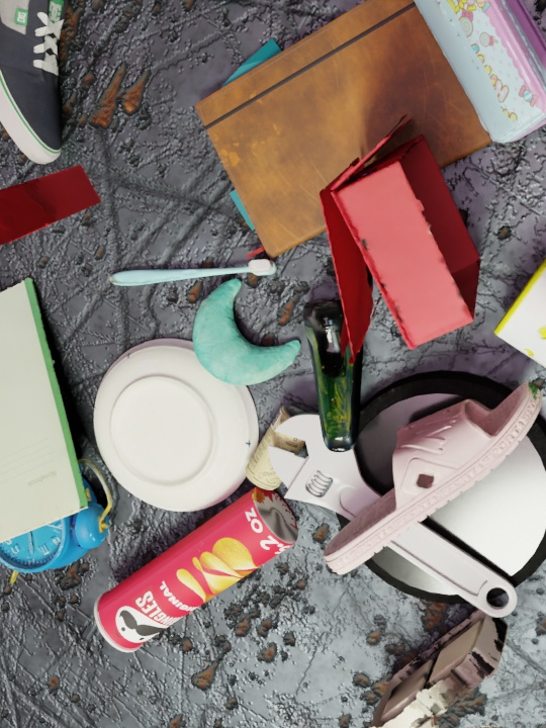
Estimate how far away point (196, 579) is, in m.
0.90
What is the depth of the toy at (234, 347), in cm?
90.5
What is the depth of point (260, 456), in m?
0.89
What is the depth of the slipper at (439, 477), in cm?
80.1
